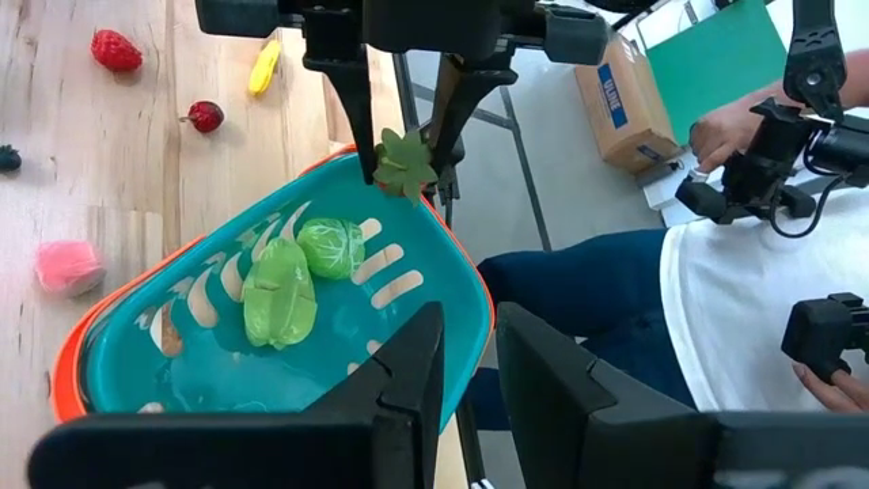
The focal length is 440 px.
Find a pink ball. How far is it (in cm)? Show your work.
Pixel: (71, 272)
Opposite edges: (70, 241), (70, 296)
Size in the image = 296 - 241 = 55 px
Real size: about 3.1 cm
Distance = focal length * real size / size in the image = 440 * 3.1 / 55 = 24.8 cm
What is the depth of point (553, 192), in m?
2.422
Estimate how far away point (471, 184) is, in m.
1.952
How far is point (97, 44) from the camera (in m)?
0.287
